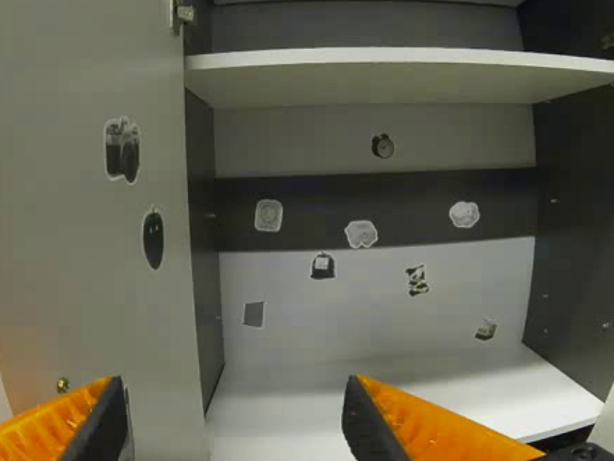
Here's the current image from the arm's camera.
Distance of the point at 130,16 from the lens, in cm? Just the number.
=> 22.4
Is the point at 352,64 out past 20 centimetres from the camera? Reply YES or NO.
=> YES.
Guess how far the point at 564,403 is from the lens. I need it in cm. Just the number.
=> 48.1
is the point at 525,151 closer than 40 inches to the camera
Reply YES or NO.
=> YES.
